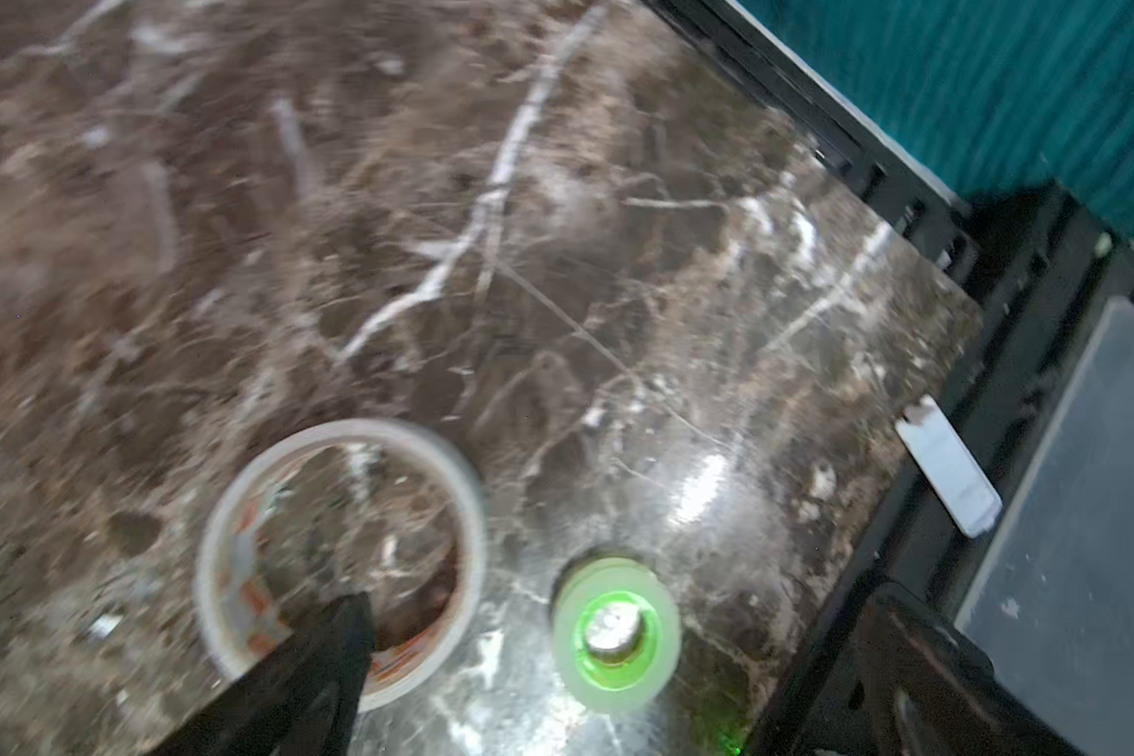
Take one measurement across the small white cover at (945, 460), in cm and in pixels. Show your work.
Actual span ≈ 6.6 cm
Edges: (911, 406), (989, 530)
Span in the image = √((989 - 911)² + (530 - 406)²) = 146 px
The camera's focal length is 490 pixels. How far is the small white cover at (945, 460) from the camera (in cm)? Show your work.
Distance from the camera = focal length × actual span / span in the image = 490 × 6.6 / 146 = 22.2 cm
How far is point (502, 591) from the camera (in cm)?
19.5
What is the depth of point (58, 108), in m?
0.19
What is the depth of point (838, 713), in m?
0.18
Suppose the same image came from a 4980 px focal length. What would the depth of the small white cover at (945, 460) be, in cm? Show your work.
Distance from the camera = focal length × actual span / span in the image = 4980 × 6.6 / 146 = 225.1 cm
